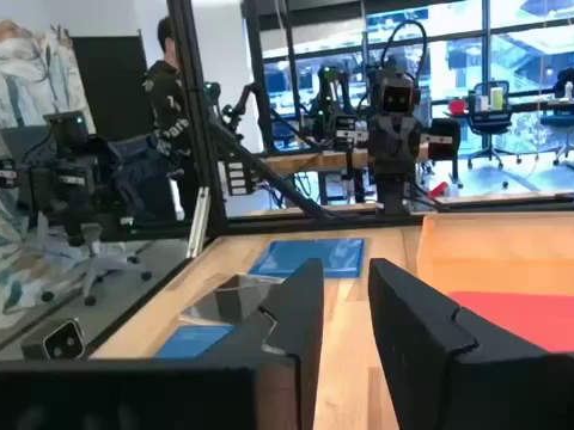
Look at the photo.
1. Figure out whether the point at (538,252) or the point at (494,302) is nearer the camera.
point at (494,302)
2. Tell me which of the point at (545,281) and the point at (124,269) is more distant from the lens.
point at (124,269)
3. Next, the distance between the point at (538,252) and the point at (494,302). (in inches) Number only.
9.7
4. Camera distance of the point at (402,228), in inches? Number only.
28.7
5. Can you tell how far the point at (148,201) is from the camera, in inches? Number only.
37.7
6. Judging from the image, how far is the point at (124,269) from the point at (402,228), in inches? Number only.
99.1
